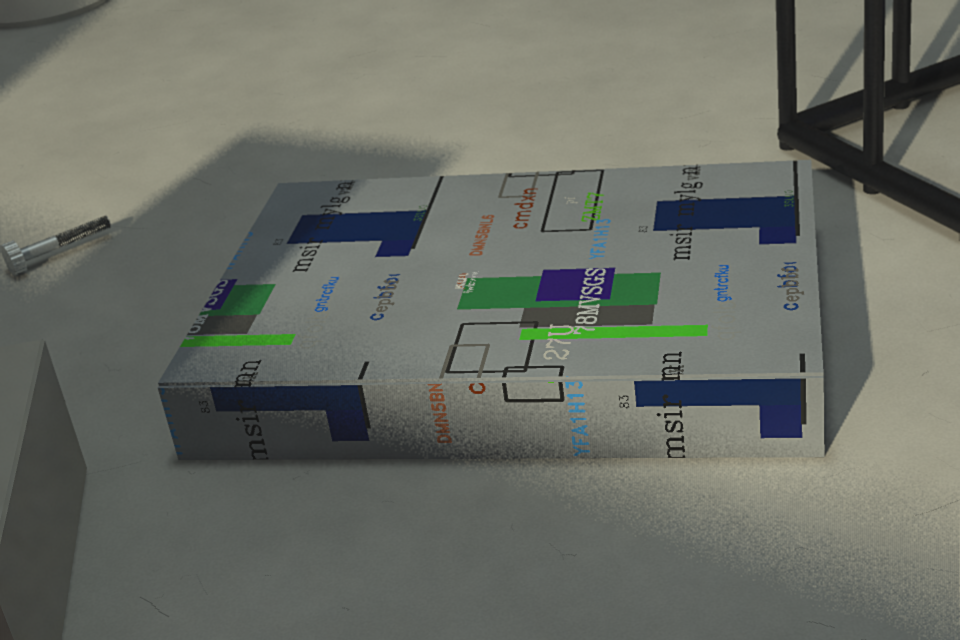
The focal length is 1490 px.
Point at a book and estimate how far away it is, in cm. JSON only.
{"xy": [514, 320], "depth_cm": 40.5}
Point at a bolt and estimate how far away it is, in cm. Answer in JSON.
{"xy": [49, 244], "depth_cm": 52.4}
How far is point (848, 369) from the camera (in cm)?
40.9
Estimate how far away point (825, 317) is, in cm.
43.3
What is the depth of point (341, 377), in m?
0.391
